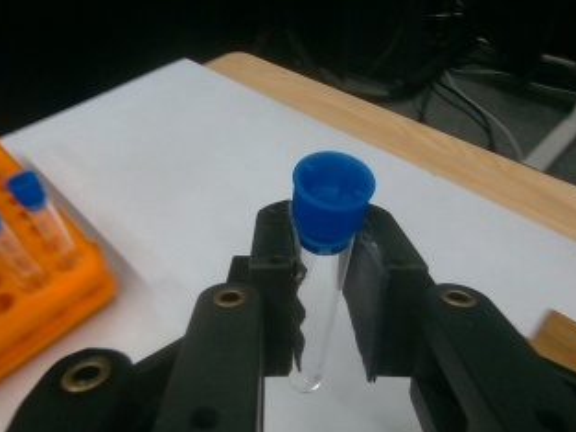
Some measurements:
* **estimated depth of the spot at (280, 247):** 7.9 cm
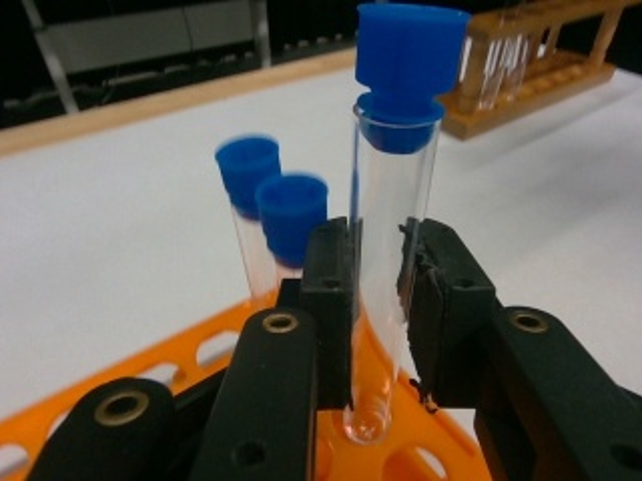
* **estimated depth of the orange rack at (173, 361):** 14.3 cm
